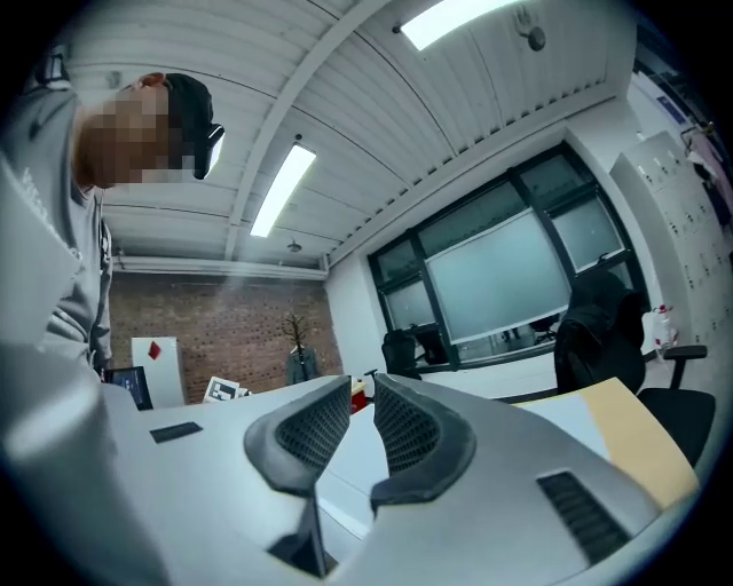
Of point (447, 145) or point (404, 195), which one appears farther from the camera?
point (404, 195)

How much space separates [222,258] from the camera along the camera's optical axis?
8.329 feet

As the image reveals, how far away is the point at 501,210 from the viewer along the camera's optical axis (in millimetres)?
1859

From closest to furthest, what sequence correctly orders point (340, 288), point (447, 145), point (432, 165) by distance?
1. point (447, 145)
2. point (432, 165)
3. point (340, 288)

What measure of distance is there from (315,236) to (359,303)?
1.410m

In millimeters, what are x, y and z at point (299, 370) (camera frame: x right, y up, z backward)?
(-1022, -1296, -2592)

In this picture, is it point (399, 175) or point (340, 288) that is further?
point (340, 288)

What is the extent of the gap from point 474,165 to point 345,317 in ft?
10.514

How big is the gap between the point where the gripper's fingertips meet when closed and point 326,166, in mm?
2106

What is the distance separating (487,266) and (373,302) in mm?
1829

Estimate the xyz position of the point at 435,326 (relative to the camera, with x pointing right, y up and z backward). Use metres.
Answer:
(1.080, -0.527, -2.401)

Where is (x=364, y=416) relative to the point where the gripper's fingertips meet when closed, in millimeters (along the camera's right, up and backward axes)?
(13, -250, -260)

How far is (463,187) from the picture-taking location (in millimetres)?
1923

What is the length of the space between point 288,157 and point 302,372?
9.270 ft

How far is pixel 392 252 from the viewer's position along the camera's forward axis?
3117mm

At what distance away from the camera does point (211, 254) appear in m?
2.335

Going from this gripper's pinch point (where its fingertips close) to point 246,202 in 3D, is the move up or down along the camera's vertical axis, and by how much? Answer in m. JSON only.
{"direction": "up", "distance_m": 1.121}

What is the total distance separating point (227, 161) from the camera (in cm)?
117.0

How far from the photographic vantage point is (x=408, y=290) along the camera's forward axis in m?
2.817

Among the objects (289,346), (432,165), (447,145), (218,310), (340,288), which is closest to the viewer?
(447,145)

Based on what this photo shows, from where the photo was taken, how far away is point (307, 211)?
7.270 ft

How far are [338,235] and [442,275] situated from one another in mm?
1875

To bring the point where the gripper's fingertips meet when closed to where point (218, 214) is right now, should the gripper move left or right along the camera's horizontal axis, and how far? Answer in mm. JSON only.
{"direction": "left", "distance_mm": 1810}

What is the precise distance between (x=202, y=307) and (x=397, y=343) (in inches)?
116.22

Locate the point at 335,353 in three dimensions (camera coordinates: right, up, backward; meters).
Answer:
(-0.557, -1.274, -3.407)

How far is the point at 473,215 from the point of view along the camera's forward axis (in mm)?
2130

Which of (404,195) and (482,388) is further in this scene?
(404,195)
